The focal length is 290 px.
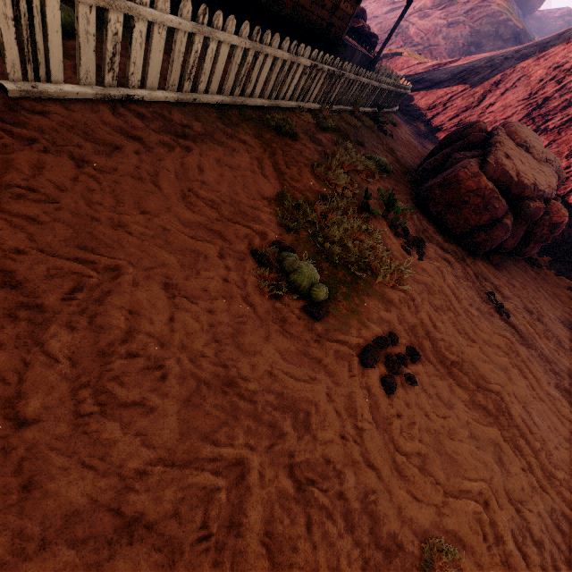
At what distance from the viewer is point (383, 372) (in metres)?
2.46

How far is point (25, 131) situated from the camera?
2221 mm

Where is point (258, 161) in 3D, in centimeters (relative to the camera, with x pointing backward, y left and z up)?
(-373, 36, 162)

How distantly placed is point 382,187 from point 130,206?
4.64 m

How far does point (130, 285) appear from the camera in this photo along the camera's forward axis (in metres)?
1.83

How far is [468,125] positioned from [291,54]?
4.77 meters

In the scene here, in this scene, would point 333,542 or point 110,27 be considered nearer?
point 333,542

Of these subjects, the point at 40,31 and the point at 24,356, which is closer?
the point at 24,356

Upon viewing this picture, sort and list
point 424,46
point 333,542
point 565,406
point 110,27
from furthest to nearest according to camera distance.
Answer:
point 424,46 > point 565,406 > point 110,27 > point 333,542

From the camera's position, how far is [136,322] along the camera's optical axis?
172cm

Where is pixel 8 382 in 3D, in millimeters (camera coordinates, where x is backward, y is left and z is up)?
(-1295, 1256, -439)

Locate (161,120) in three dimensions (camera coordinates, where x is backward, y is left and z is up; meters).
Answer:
(-3.27, 1.43, 1.90)

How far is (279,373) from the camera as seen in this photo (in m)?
1.96

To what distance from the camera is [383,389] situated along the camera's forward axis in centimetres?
232

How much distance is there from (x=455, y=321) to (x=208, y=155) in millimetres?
3690

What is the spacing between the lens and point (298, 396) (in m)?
1.96

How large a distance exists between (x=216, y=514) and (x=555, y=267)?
393 inches

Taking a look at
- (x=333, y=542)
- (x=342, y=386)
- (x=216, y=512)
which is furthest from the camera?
(x=342, y=386)

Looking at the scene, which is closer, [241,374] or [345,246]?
[241,374]

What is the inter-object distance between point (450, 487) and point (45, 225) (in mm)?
3350

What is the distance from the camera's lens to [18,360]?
4.45ft

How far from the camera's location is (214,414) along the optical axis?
1.63m

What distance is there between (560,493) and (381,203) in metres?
4.10
